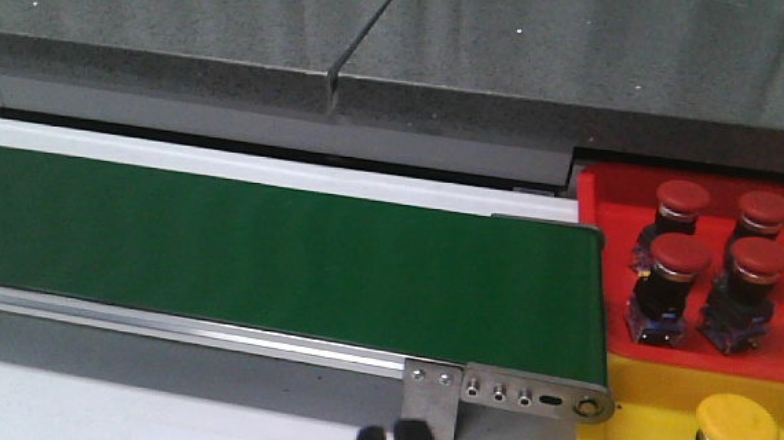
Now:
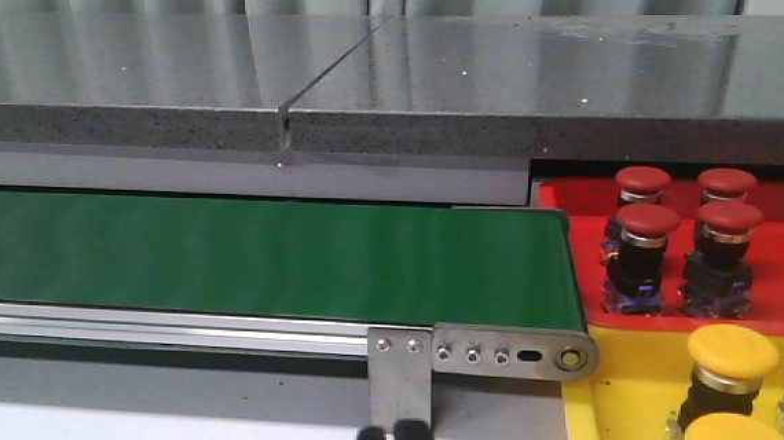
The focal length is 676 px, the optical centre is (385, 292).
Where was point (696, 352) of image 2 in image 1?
[702, 421]
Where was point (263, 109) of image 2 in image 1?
[312, 71]
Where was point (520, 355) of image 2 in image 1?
[542, 398]
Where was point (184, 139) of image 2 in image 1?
[232, 91]
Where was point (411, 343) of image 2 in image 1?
[444, 376]
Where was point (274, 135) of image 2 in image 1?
[321, 98]
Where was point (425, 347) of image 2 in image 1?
[456, 381]
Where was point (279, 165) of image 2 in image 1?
[324, 123]
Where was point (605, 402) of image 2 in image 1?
[615, 427]
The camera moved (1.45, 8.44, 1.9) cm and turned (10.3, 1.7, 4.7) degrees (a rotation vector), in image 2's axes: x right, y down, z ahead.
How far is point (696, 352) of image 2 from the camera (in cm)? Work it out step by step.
In image 1: (702, 421)
Lens distortion: small
Without the rotation = (702, 421) rotated by (-10.3, -1.7, -4.7) degrees = (707, 523)
Shift in y = 523 - 352 = 171 px
Pixels from centre = 523 - 292 = 231 px
Depth = (focal length × move down - pixels from centre × move ahead) / shift = (676 × 8.44 - 231 × 1.9) / 171 = (5705.44 - 438.9) / 171 = 5266.54 / 171 = 30.8 cm
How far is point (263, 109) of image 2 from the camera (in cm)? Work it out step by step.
In image 1: (312, 71)
Lens distortion: small
Without the rotation = (312, 71) rotated by (-10.3, -1.7, -4.7) degrees = (283, 206)
Shift in y = 206 - 109 = 97 px
Pixels from centre = 206 - 292 = -86 px
Depth = (focal length × move down - pixels from centre × move ahead) / shift = (676 × 8.44 - (-86) × 1.9) / 97 = (5705.44 - (-163.4)) / 97 = 5868.84 / 97 = 60.5 cm
